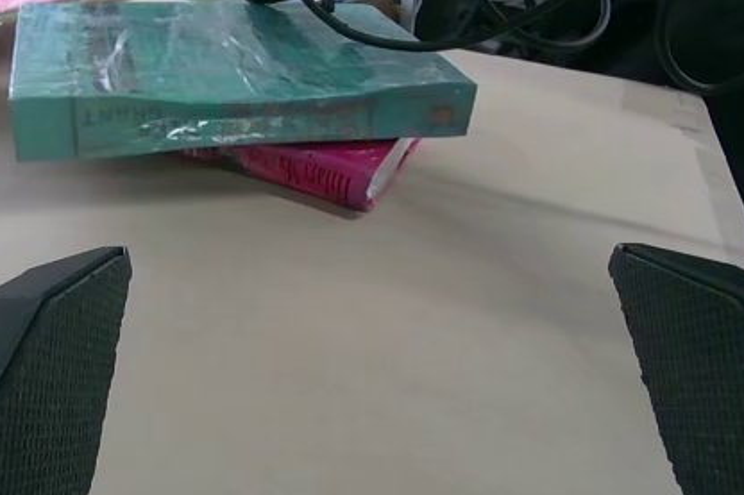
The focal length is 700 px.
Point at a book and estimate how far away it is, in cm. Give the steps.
Position in the image: (219, 72)
Endpoints: (10, 84), (449, 62)
Apparent size = sqrt((449 - 10)^2 + (84 - 62)^2) = 440 px
Real size ≈ 23.3 cm
Distance = focal length * real size / apparent size = 700 * 23.3 / 440 = 37.1 cm
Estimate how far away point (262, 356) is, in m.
0.267
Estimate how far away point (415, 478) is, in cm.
22.3
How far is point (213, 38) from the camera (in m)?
0.418
